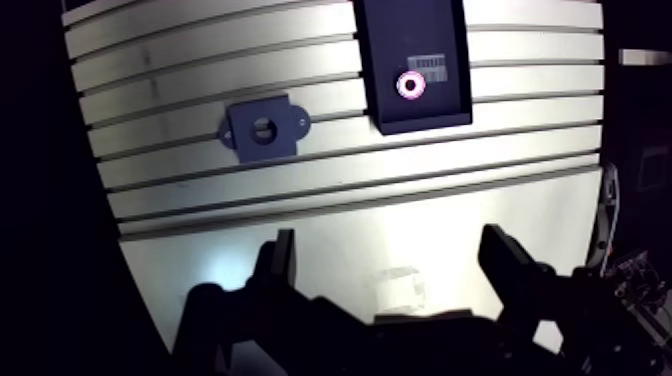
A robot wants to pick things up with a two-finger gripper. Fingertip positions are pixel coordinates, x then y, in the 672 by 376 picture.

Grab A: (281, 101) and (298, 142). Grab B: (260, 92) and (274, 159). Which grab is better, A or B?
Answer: B

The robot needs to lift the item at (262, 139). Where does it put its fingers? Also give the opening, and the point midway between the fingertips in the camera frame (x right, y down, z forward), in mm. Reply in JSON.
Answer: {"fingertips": [[278, 89], [301, 154]], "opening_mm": 89, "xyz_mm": [-40, -88, 482]}

